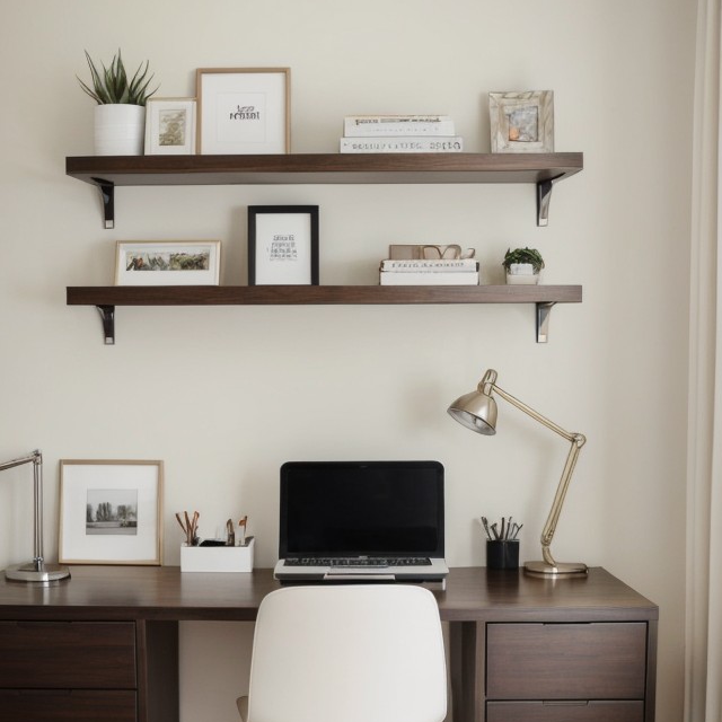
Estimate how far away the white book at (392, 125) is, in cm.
295.5
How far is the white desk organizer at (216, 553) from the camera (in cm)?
310.9
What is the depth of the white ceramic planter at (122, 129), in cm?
301.8
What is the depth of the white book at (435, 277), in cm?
299.4
